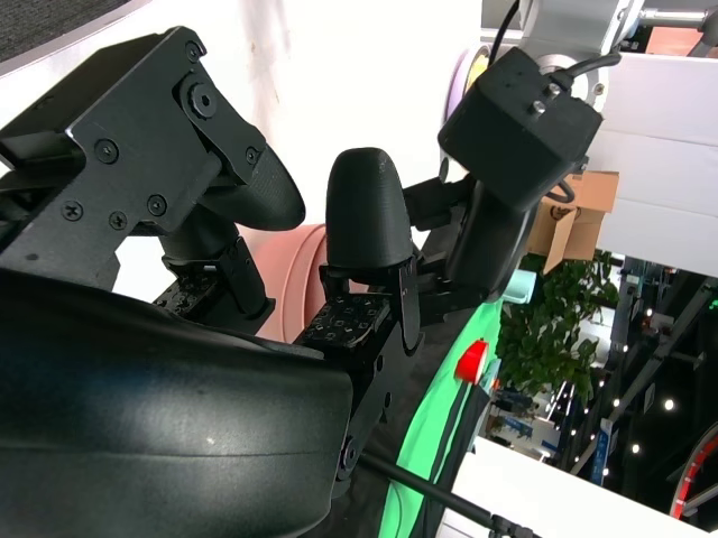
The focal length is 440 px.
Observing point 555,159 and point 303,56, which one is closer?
point 555,159

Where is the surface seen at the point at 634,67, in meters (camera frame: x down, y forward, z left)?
(-0.779, 1.666, -1.038)

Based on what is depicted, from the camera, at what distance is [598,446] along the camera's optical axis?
4.93m

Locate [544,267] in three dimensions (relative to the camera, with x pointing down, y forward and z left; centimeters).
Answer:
(-2.1, 199.4, -82.5)

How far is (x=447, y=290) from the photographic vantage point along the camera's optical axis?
0.935ft

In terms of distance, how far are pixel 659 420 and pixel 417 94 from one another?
535.6 centimetres

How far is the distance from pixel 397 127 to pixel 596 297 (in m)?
3.66

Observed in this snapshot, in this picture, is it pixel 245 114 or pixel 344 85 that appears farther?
pixel 344 85

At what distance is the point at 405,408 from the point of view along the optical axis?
858 mm

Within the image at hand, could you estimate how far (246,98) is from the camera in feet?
1.03

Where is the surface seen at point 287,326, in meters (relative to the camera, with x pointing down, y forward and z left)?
(0.043, 0.347, 0.058)

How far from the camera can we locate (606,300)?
369.6cm

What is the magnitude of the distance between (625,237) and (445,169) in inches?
65.31

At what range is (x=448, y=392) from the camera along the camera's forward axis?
0.95 meters

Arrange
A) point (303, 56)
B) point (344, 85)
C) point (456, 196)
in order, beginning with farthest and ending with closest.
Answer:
point (344, 85) → point (303, 56) → point (456, 196)

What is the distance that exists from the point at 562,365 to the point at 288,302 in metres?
3.70

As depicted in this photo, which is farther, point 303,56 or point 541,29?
point 303,56

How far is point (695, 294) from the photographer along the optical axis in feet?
14.30

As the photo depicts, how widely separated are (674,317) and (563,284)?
6.287ft

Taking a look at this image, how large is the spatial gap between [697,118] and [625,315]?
3.49 metres

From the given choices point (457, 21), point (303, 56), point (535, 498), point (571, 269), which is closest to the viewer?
point (303, 56)

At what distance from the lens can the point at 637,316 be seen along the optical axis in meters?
4.69

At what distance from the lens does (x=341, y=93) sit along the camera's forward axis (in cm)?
42.5
